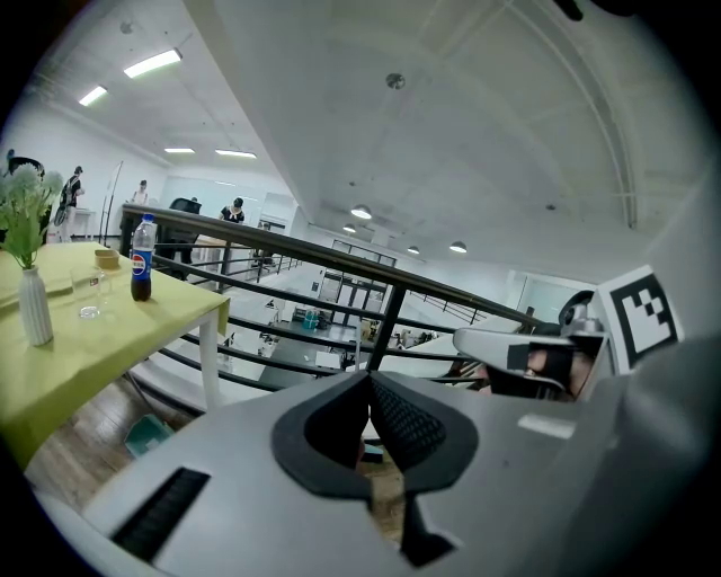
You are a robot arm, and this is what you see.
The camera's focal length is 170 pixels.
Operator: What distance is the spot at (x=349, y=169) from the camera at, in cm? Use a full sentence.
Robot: Relative to the camera, the spot at (x=349, y=169) sits at a depth of 358 centimetres.
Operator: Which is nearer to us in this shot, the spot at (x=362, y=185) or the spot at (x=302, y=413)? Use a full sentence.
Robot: Between the spot at (x=362, y=185) and the spot at (x=302, y=413), the one closer to the camera is the spot at (x=302, y=413).
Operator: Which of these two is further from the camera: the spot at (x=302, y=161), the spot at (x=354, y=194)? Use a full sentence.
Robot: Of the pair the spot at (x=302, y=161) and the spot at (x=354, y=194), the one farther out is the spot at (x=354, y=194).
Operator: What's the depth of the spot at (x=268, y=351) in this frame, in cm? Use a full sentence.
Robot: The z-distance from the camera to the spot at (x=268, y=351) is 440 centimetres.
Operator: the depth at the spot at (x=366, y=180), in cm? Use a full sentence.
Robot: In this image, the depth of the spot at (x=366, y=180) is roughly 396 centimetres.
